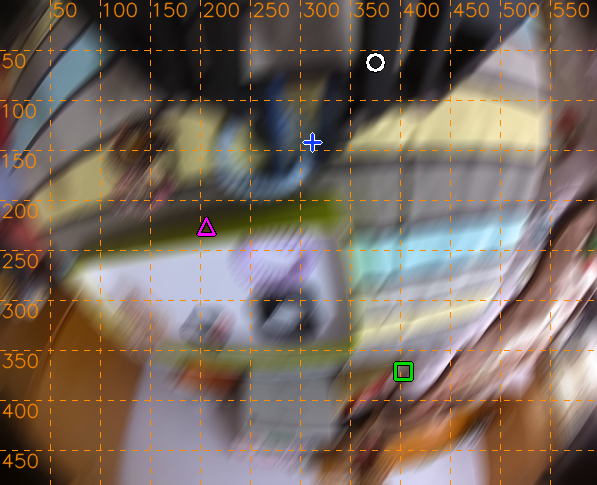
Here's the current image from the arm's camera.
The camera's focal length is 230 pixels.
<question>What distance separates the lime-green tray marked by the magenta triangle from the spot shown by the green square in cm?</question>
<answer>72.2</answer>
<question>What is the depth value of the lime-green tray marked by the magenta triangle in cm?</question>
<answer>13.5</answer>
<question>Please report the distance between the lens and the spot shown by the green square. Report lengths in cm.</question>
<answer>56.1</answer>
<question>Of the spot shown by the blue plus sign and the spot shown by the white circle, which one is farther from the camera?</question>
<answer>spot shown by the blue plus sign</answer>
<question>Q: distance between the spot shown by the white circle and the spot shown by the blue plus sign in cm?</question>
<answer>7.0</answer>
